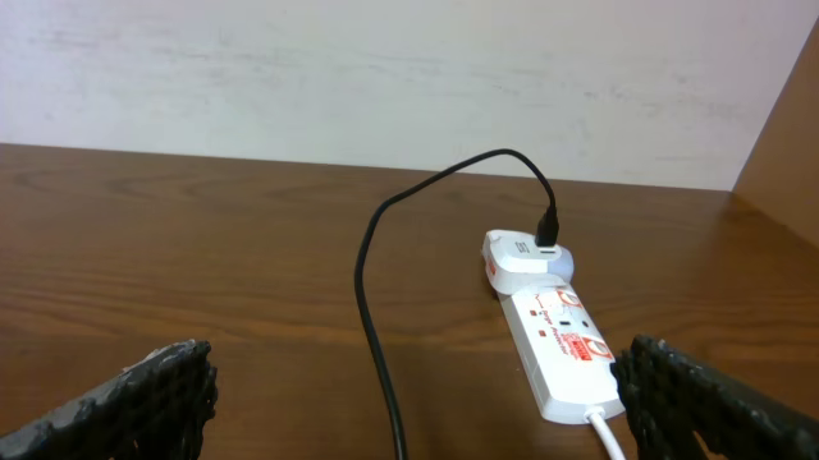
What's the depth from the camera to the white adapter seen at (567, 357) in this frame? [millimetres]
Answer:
around 300mm
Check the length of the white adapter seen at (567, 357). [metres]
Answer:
around 0.161m
